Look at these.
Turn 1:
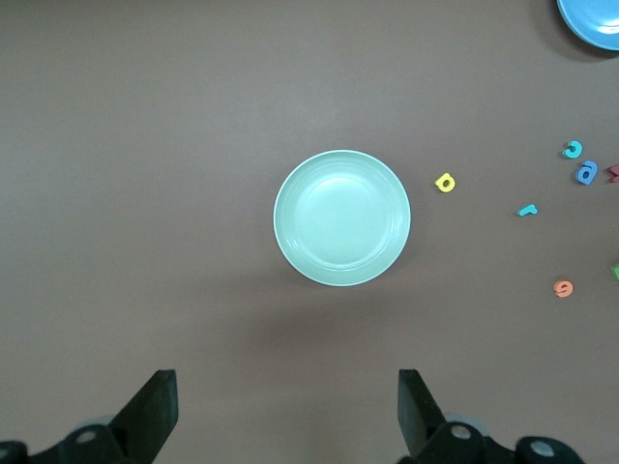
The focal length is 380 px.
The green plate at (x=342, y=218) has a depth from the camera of 558 millimetres.
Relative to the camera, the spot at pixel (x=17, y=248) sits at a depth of 563 millimetres.
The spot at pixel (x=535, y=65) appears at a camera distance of 540 millimetres.
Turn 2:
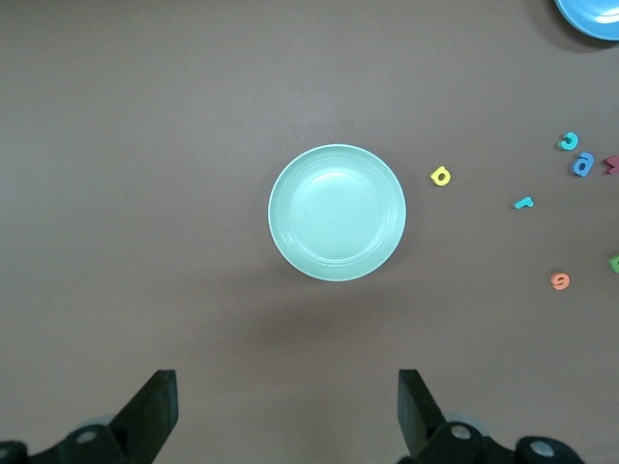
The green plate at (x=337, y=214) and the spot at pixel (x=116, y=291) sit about 359 millimetres from each other.
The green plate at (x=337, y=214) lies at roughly 556 millimetres from the camera.
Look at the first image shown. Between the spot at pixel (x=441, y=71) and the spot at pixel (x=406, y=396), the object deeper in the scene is the spot at pixel (x=441, y=71).
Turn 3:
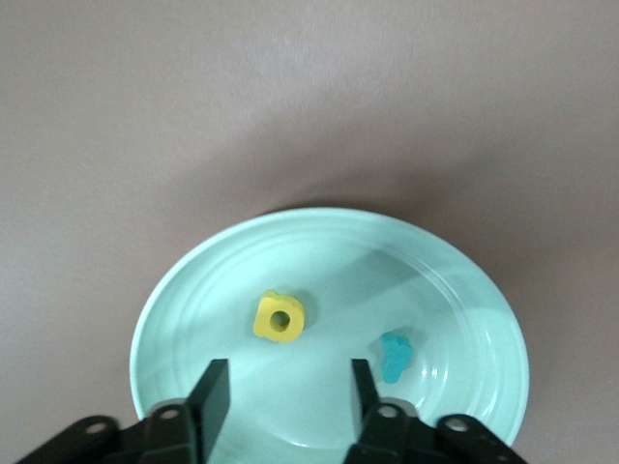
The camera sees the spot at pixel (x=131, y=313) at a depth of 206 millimetres.
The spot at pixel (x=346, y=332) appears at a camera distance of 197 millimetres.
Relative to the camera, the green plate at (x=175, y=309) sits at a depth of 185 millimetres.
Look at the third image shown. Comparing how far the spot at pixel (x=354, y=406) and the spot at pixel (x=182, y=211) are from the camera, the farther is the spot at pixel (x=182, y=211).
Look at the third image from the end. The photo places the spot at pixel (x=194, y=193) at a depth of 556 millimetres.
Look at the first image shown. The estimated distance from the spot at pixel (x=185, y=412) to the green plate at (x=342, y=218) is 404 millimetres.
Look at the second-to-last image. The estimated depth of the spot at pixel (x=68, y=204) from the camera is 554 millimetres.
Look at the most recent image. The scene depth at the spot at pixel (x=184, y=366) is 199 millimetres.
